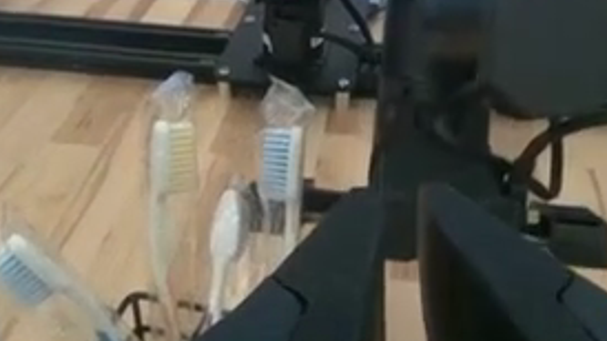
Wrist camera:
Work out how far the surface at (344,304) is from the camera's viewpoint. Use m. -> 0.069 m
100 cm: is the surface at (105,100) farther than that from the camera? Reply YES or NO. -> NO
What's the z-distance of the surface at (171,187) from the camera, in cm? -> 28.9 cm
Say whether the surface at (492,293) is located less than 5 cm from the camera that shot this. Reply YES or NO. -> NO
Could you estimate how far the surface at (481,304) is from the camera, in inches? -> 2.9 in
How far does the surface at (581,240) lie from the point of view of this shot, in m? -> 0.331 m
